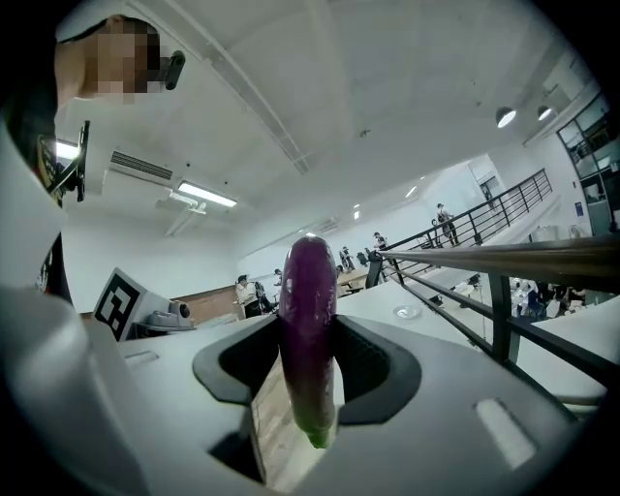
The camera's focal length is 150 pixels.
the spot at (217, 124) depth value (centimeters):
92
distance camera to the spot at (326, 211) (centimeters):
202
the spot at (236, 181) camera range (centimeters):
174
